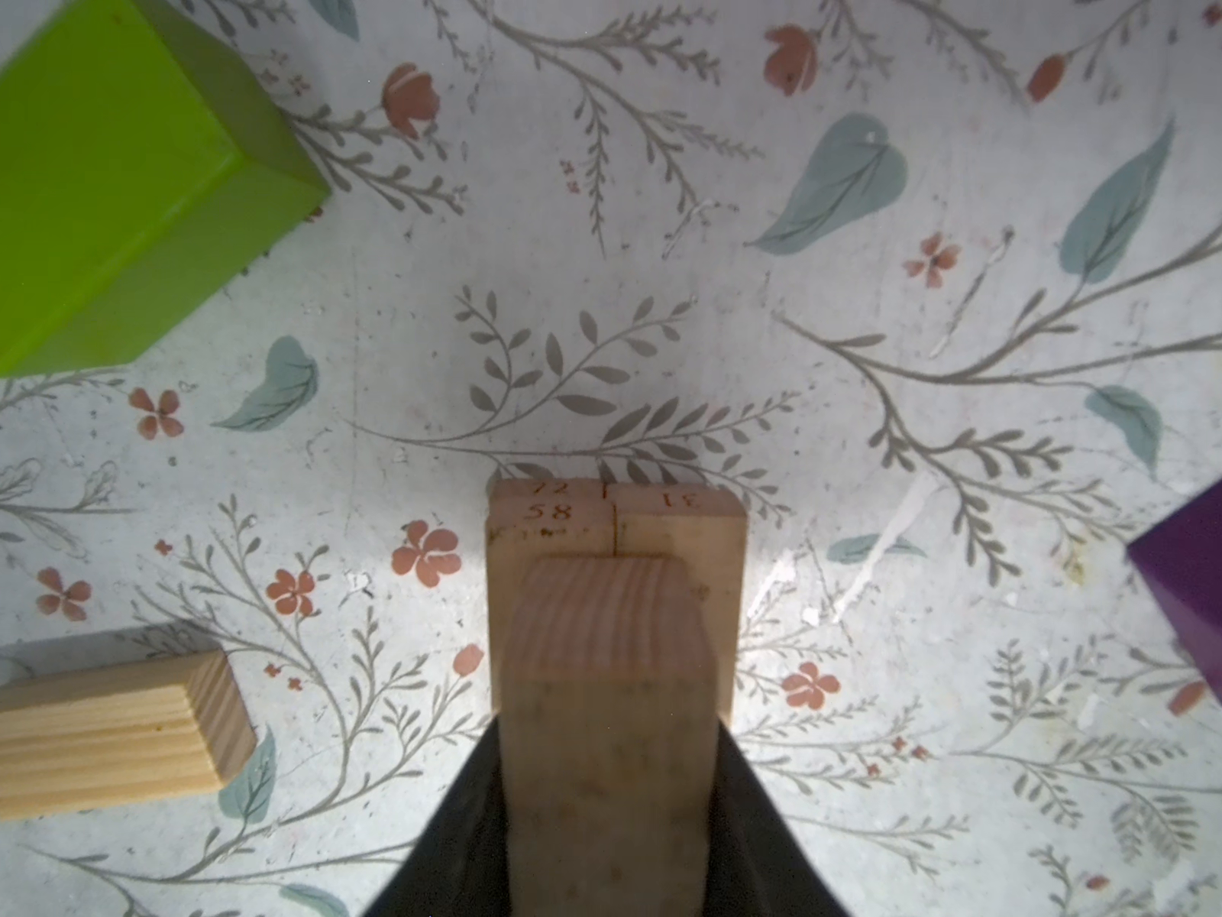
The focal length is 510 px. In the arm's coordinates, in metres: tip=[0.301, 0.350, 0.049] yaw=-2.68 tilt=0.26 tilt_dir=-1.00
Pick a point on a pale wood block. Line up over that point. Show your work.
Pale wood block: at (143, 730)
Where the gripper would land: (603, 740)
Error right in the picture ≈ -0.111 m
Error up in the picture ≈ -0.019 m
Picture right, in the arm's axes = (cos(yaw), sin(yaw)) = (cos(-2.68), sin(-2.68)) = (-0.895, -0.445)
Picture up, in the arm's axes = (-sin(yaw), cos(yaw)) = (0.445, -0.895)
Move = error right · picture right + error up · picture up = -0.111 · (-0.895, -0.445) + (-0.019) · (0.445, -0.895) = (0.091, 0.066) m
Target = tip + move = (0.301, 0.350) + (0.091, 0.066) = (0.392, 0.416) m
Distance to move = √(0.091² + 0.066²) = 0.112 m
Lined up to begin with (within 0.02 m)? 0.112 ≥ 0.02, so no
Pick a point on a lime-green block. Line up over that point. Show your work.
Lime-green block: at (117, 173)
Where the gripper would land: (603, 740)
Error right in the picture ≈ -0.079 m
Error up in the picture ≈ 0.092 m
Picture right, in the arm's axes = (cos(yaw), sin(yaw)) = (cos(-2.68), sin(-2.68)) = (-0.895, -0.445)
Picture up, in the arm's axes = (-sin(yaw), cos(yaw)) = (0.445, -0.895)
Move = error right · picture right + error up · picture up = -0.079 · (-0.895, -0.445) + 0.092 · (0.445, -0.895) = (0.112, -0.047) m
Target = tip + move = (0.301, 0.350) + (0.112, -0.047) = (0.413, 0.303) m
Distance to move = √(0.112² + (-0.047)²) = 0.121 m
Lined up to begin with (within 0.02 m)? 0.121 ≥ 0.02, so no
